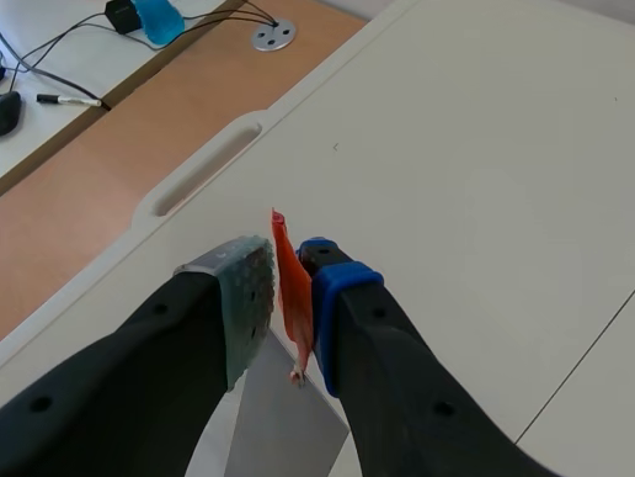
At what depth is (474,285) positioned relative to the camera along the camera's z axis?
264mm

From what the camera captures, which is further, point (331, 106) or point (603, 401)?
point (331, 106)

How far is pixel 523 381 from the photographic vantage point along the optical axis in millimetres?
232

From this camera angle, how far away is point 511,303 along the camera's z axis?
9.96 inches

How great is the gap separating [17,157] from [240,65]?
1.244ft

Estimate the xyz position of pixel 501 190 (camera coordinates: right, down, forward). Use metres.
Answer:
(0.112, -0.029, 0.289)

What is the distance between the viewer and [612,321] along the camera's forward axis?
236 mm

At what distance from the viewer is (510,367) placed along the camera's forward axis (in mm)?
237

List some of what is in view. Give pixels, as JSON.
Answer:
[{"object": "orange handle", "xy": [287, 281]}]

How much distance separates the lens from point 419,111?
337 mm

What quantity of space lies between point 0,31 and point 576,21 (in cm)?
107.6

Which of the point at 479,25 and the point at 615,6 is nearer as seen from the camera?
the point at 479,25

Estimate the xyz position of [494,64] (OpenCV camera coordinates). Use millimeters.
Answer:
(127, -125, 343)

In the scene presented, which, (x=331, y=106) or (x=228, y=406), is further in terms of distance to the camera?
(x=331, y=106)

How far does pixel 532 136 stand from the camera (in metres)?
0.304

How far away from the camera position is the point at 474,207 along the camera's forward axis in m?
0.288

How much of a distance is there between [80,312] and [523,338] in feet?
0.886

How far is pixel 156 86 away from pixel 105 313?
574mm
